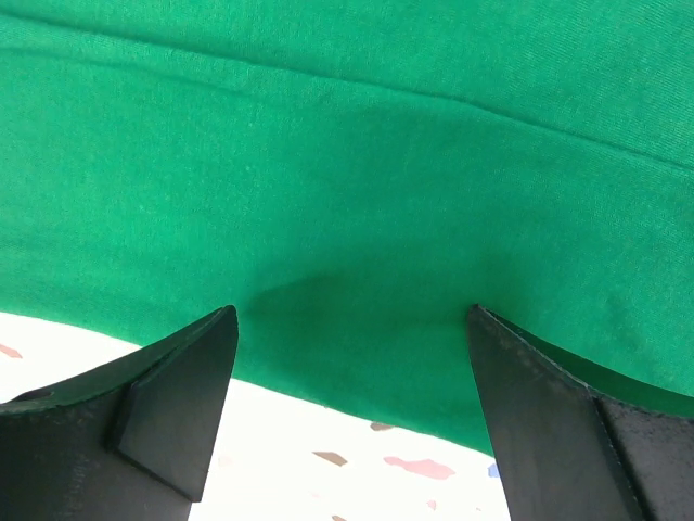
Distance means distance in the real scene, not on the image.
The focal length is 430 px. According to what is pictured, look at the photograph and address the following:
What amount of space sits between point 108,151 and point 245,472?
0.486ft

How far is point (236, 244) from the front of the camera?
0.16 meters

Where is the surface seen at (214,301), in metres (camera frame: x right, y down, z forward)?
(-0.055, 0.013, 0.165)

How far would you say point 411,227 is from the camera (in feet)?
0.48

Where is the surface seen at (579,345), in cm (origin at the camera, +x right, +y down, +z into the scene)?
(7.9, 2.8, 14.9)

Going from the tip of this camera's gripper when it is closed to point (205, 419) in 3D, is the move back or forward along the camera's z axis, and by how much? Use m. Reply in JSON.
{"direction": "back", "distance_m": 0.033}

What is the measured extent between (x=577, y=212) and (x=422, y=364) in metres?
0.08

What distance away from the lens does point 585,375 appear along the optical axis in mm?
86

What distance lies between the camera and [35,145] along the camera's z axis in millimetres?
154

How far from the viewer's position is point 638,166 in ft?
0.43

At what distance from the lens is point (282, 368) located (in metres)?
0.17

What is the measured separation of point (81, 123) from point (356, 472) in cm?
17.5

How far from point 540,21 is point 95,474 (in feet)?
0.49

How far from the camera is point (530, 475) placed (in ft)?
0.32

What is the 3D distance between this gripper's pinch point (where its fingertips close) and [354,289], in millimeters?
12

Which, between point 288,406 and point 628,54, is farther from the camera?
point 288,406

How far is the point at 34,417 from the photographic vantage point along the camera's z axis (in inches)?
2.18

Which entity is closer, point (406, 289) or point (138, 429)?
point (138, 429)

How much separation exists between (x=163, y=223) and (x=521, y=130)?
0.13 m

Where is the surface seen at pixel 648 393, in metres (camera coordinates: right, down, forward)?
(0.051, 0.022, 0.074)

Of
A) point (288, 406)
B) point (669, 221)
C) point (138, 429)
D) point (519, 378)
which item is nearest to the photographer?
point (138, 429)

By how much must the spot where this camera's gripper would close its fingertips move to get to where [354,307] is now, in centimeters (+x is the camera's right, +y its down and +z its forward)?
(0.1, -0.3, 1.0)

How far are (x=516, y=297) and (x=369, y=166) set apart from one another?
0.225ft

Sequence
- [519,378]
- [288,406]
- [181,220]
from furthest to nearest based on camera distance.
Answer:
[288,406] → [181,220] → [519,378]

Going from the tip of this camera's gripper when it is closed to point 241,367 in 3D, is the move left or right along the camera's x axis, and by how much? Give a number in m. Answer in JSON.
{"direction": "left", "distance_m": 0.045}

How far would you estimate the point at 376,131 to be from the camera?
137 millimetres

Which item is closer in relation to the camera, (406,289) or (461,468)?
(406,289)
